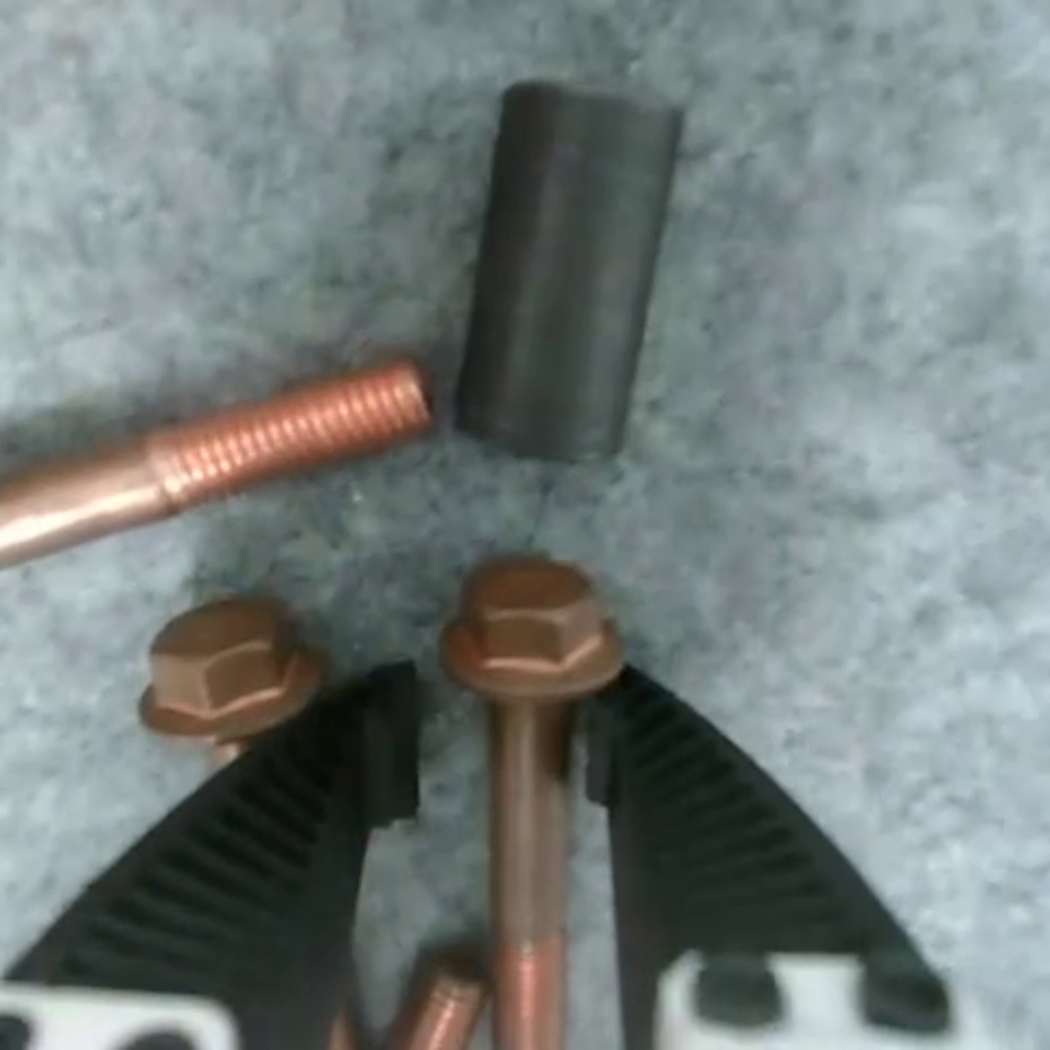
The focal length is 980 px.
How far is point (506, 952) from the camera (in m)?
0.12
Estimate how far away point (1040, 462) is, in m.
0.12
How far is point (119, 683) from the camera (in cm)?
12.0
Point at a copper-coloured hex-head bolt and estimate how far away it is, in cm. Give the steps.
Pixel: (230, 666)
Opposite edges: (152, 654), (320, 684)
Span in the image = √((320 - 152)² + (684 - 654)²) = 171 px
True span ≈ 1.8 cm
Depth = focal length · true span / span in the image = 980 · 1.8 / 171 = 10.3 cm
